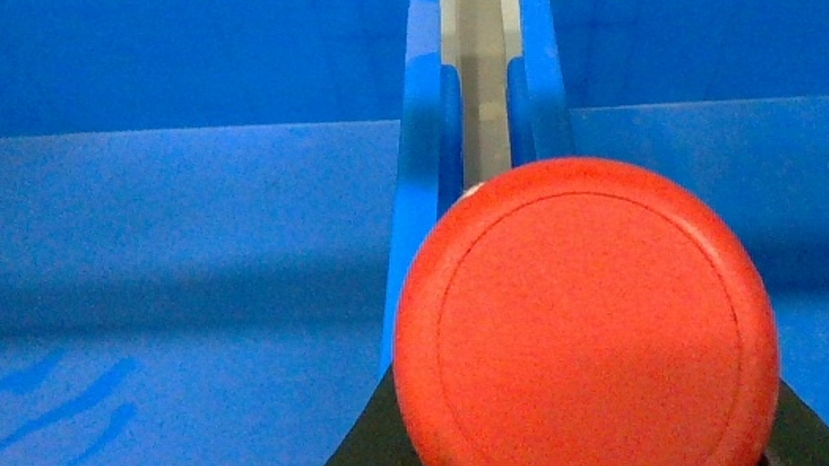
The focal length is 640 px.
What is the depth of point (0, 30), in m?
0.384
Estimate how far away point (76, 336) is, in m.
0.363
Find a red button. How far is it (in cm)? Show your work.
Location: (585, 332)
Endpoints: (394, 332), (776, 332)
Apparent span = 776 − 394 = 382 px
Actual span ≈ 3.8 cm
Distance from the camera = focal length × actual span ÷ apparent span = 640 × 3.8 ÷ 382 = 6.4 cm
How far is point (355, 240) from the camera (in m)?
0.398
